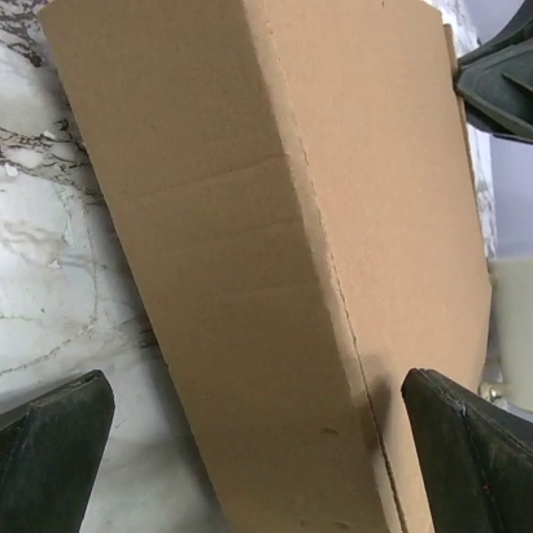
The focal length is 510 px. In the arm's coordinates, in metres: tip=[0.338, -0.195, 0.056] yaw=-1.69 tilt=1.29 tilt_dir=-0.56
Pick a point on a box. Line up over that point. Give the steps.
Box: pixel (279, 195)
Going straight down, the gripper lands at: (258, 381)
Offset right in the image ≈ -0.030 m, after correcting for the viewing angle (in raw pixels, the point is right of the landing spot)
Offset up in the image ≈ 0.040 m
Image right, in the arm's axes = (cos(yaw), sin(yaw)) = (cos(-1.69), sin(-1.69)) = (-0.119, -0.993)
Image up, in the arm's axes = (-sin(yaw), cos(yaw)) = (0.993, -0.119)
Move = offset right × image right + offset up × image up = -0.030 × (-0.119, -0.993) + 0.040 × (0.993, -0.119) = (0.043, 0.025) m
Target = tip + move = (0.338, -0.195) + (0.043, 0.025) = (0.381, -0.170) m
Length of the move = √(0.043² + 0.025²) = 0.050 m
Lined up already (within 0.02 m)? 0.050 ≥ 0.02, so no
